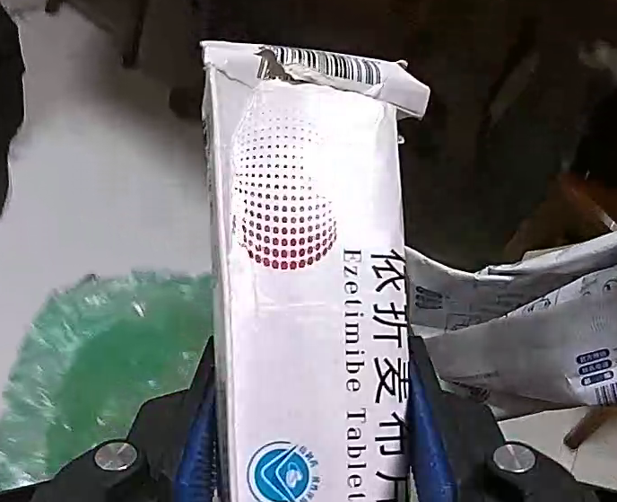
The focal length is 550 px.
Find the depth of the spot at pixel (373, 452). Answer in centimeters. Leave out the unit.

9.6

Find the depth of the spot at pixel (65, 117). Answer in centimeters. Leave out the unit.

117.6

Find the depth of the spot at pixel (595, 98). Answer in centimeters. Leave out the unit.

122.5

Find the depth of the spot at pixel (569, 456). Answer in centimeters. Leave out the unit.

98.9

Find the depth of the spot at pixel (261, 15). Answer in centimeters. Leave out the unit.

159.0

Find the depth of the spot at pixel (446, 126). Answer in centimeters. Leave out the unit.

159.4

